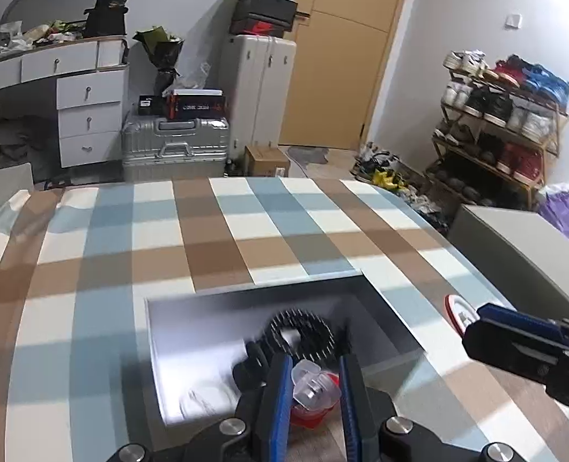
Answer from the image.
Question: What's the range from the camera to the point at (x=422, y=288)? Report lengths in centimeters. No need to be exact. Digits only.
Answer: 38

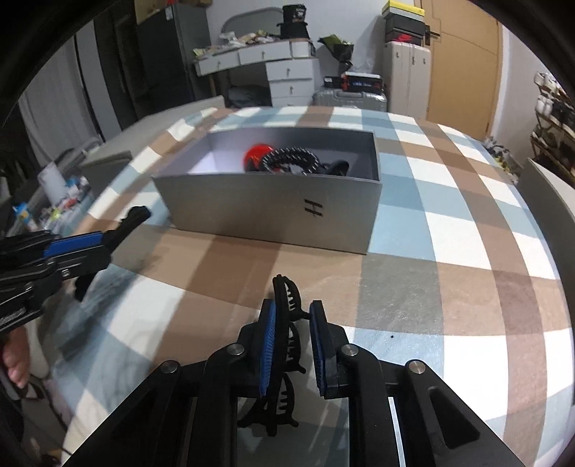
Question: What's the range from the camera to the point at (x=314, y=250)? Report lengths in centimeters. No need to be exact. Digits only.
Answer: 17

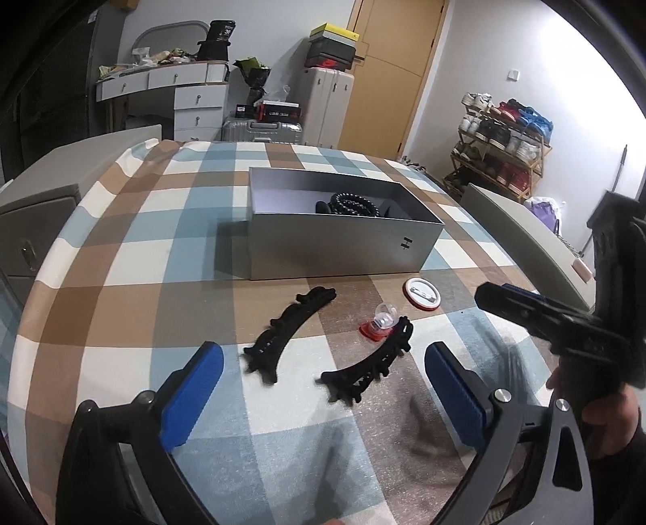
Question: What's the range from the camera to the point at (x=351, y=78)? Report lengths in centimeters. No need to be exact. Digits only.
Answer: 126

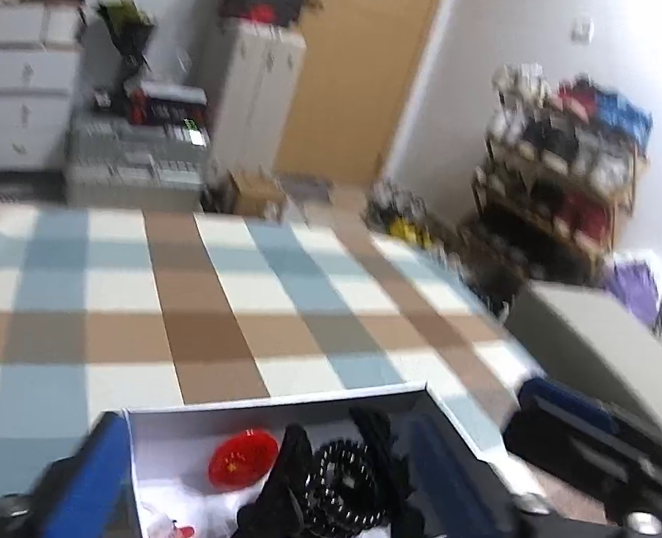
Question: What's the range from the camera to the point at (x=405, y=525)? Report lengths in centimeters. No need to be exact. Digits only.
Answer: 19

